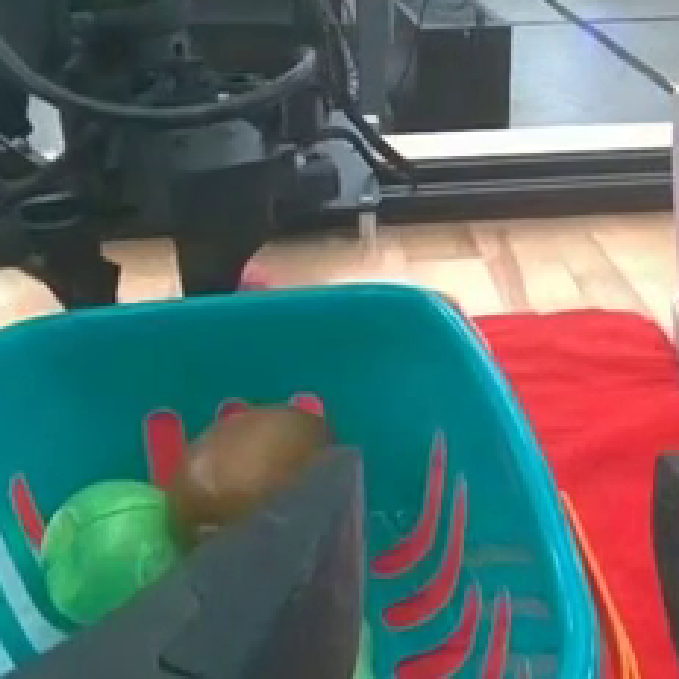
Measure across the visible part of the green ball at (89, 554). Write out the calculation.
Physical size: about 4.4 cm
Edge pixels: (48, 582), (165, 504)
Apparent size = sqrt((165 - 48)^2 + (582 - 504)^2) = 141 px
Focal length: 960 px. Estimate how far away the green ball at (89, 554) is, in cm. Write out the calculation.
Distance = focal length * physical size / apparent size = 960 * 4.4 / 141 = 30.0 cm
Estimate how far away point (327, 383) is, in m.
0.365
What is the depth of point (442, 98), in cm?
261.0
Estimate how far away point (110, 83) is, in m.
0.364
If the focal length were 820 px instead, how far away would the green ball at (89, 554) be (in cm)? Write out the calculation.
Distance = focal length * physical size / apparent size = 820 * 4.4 / 141 = 25.6 cm
